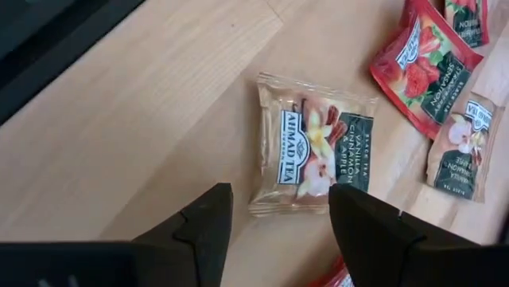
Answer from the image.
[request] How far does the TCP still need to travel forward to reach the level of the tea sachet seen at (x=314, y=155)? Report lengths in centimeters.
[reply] 2.7 cm
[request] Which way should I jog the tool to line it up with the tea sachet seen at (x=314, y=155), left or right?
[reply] right
